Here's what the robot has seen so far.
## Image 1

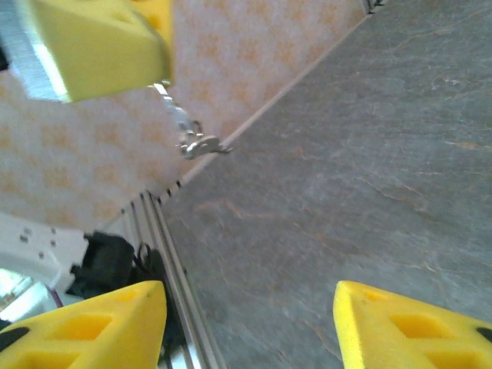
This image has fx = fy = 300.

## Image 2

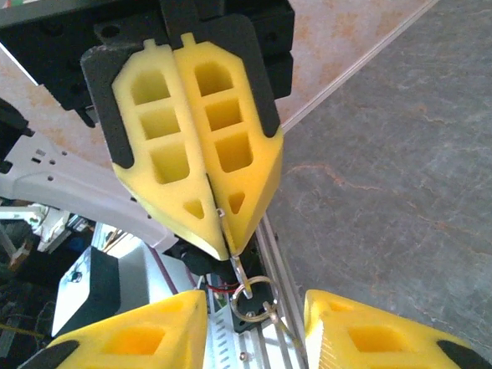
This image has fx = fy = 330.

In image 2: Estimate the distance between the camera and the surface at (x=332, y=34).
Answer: From where the picture was taken, the surface at (x=332, y=34) is about 630 mm away.
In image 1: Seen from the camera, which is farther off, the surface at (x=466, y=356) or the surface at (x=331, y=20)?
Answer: Looking at the surface at (x=466, y=356) and the surface at (x=331, y=20), the one further back is the surface at (x=331, y=20).
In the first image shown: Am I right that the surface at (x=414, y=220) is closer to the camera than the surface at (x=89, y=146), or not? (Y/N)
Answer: Y
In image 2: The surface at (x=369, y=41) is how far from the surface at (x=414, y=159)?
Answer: In the real scene, the surface at (x=414, y=159) and the surface at (x=369, y=41) are separated by 354 mm, point to point.
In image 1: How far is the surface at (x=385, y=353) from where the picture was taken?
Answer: Relative to the camera, the surface at (x=385, y=353) sits at a depth of 61 mm.
